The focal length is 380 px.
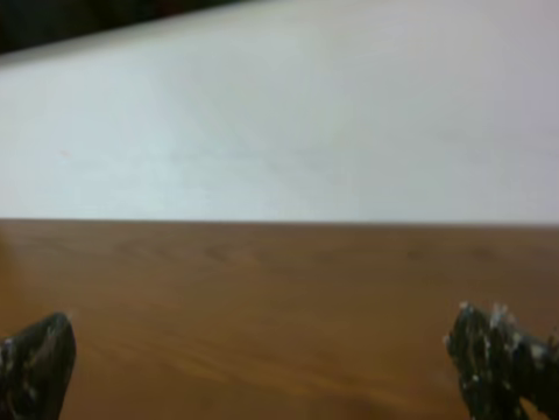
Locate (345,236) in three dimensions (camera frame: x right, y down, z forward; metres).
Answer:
(0.107, 0.043, 0.634)

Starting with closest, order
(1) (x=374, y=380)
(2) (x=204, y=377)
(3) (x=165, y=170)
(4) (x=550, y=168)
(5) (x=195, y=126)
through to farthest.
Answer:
(1) (x=374, y=380)
(2) (x=204, y=377)
(4) (x=550, y=168)
(5) (x=195, y=126)
(3) (x=165, y=170)

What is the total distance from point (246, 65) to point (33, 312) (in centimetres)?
52.0

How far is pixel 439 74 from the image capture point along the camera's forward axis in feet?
1.768

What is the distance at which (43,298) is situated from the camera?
23.80 inches

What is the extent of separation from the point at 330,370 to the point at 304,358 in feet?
0.104

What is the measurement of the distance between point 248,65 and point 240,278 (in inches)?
13.21

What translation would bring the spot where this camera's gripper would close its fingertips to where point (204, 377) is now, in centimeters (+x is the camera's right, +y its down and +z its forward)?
(-7.9, 15.6, 33.0)

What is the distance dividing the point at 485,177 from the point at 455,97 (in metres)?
0.134

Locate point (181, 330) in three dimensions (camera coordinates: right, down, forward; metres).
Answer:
(-0.131, 0.160, 0.495)

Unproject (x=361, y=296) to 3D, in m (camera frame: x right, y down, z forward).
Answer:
(0.107, 0.114, 0.505)

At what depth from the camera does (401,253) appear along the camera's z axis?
1.877 ft

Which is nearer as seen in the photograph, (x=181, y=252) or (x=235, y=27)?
(x=235, y=27)

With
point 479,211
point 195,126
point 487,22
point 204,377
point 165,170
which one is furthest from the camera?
point 165,170

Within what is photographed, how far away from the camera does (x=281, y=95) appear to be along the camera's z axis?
0.611 meters

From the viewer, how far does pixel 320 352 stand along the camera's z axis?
17.14 inches

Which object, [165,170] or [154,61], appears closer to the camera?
[154,61]

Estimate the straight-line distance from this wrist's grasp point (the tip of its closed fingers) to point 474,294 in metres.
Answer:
0.464

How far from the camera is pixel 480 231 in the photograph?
59.0 centimetres

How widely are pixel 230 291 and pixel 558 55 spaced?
53.1 centimetres

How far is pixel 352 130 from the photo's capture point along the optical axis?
0.610m

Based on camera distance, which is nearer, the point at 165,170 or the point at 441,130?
the point at 441,130

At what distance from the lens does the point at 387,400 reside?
0.375m

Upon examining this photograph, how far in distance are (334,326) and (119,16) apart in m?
0.595

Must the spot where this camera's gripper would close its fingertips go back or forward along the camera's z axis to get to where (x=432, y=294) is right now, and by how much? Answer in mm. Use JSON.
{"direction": "forward", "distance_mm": 396}

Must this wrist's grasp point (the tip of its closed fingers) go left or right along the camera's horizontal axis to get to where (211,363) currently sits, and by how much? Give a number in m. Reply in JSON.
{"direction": "left", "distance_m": 0.075}

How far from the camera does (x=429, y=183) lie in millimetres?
618
